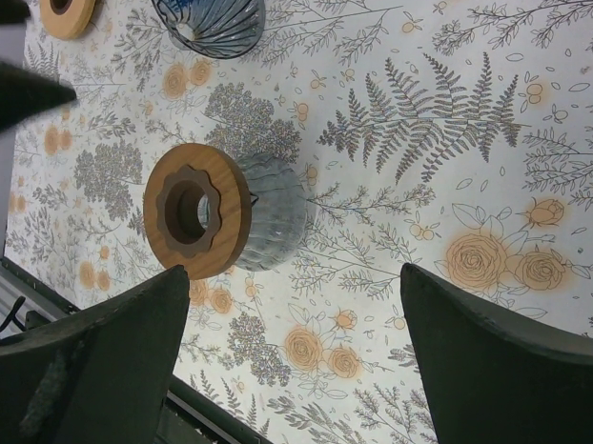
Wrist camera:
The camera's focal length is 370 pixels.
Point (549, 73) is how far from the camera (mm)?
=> 247
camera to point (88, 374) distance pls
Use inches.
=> 3.0
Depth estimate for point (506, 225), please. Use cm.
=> 26.1
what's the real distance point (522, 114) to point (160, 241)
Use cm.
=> 27.7
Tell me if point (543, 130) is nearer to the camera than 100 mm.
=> No.
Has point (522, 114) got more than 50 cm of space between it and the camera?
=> No.
